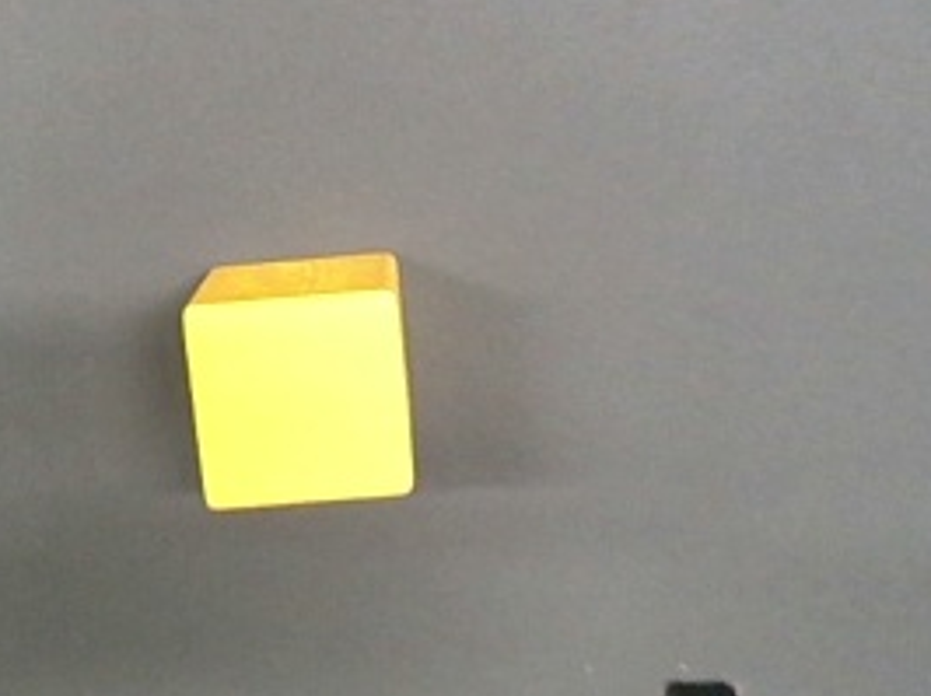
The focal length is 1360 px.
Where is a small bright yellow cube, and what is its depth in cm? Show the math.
Position in the image: (299, 379)
Edge pixels: (193, 392), (405, 372)
Size in pixels = sqrt((405 - 193)**2 + (392 - 372)**2) = 213 px
True size ~ 4.9 cm
Distance = focal length * true size / size in pixels = 1360 * 4.9 / 213 = 31.3 cm
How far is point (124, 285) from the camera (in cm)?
36.1
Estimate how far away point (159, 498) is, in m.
0.371
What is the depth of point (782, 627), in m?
0.372
